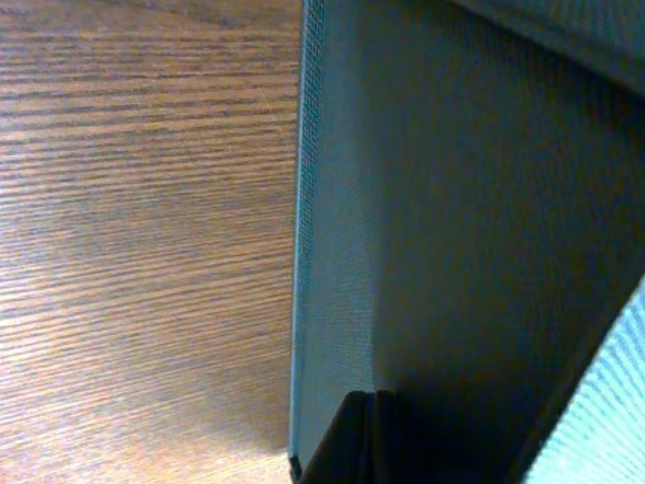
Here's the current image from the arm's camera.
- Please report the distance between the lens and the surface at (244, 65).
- 9.9 centimeters
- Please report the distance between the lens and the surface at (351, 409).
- 8.2 centimeters
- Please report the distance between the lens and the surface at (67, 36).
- 8.8 centimeters
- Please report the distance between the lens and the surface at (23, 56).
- 8.8 centimeters
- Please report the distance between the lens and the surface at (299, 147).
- 11.4 centimeters
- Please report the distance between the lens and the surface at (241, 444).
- 18.1 centimeters
